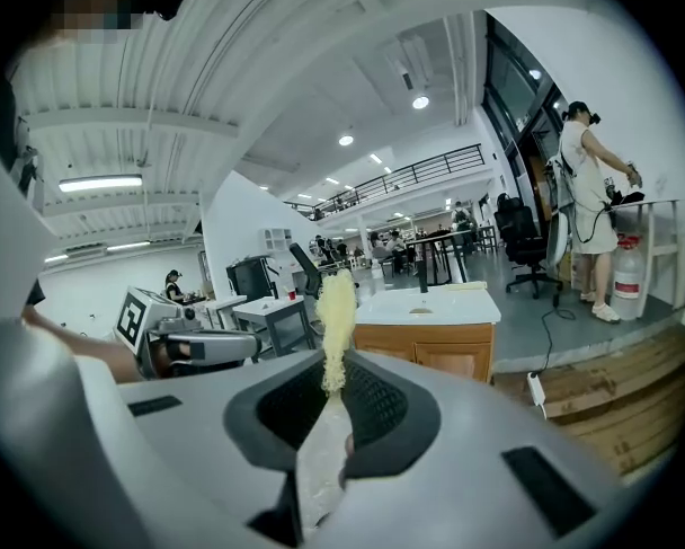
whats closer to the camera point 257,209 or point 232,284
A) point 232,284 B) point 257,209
A) point 232,284
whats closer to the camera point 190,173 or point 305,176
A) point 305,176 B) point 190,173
B) point 190,173
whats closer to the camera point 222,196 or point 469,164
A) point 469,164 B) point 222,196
B) point 222,196
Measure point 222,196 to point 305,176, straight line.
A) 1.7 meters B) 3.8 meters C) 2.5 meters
B) 3.8 meters
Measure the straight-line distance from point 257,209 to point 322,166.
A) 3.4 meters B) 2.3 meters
A) 3.4 meters
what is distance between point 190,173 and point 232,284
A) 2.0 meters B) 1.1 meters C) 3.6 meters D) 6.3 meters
A) 2.0 meters
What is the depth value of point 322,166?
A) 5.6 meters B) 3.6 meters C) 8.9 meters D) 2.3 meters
A) 5.6 meters
